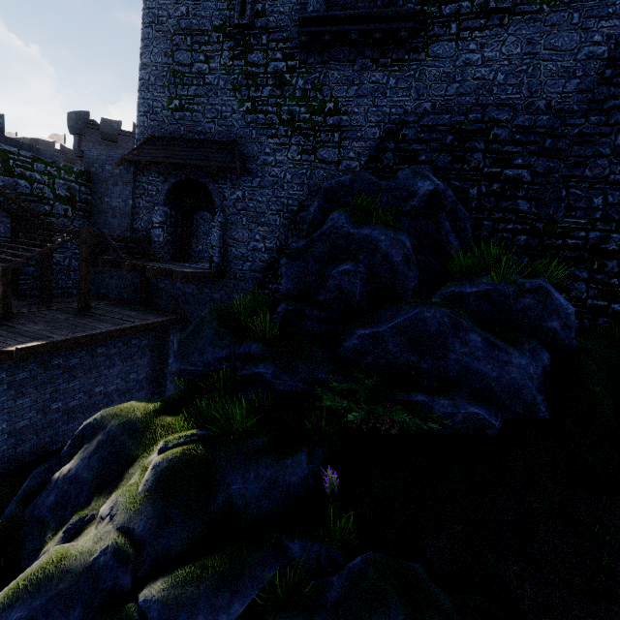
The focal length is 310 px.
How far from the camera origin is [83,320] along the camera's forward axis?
37.5 feet

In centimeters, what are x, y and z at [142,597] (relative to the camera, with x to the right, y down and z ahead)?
(-263, 452, 488)

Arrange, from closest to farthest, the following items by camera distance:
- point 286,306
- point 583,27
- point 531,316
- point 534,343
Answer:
point 534,343
point 531,316
point 286,306
point 583,27

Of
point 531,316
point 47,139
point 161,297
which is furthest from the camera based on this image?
point 47,139

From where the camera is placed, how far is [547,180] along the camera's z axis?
32.2 feet

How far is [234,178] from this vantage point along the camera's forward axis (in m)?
13.3

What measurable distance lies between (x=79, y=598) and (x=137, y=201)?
14615 mm

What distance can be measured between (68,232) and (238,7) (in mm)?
11091

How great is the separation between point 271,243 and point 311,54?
23.9 feet

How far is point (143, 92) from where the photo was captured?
1405 cm

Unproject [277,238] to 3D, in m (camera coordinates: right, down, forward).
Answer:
(-1.37, -3.00, 13.06)

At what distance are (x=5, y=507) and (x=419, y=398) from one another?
34.2 feet

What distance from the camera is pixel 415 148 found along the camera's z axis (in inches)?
431

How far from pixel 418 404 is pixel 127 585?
5.96 metres

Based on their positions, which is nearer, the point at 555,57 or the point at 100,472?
the point at 100,472

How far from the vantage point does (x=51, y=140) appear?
40000 mm

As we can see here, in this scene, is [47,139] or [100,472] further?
[47,139]

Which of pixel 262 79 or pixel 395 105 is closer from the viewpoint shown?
pixel 395 105

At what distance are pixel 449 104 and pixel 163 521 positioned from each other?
561 inches

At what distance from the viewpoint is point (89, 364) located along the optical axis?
35.9ft

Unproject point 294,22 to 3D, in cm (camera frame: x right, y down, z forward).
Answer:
(-58, -1103, 1191)

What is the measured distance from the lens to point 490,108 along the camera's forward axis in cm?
1047

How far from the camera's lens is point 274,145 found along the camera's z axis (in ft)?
41.5
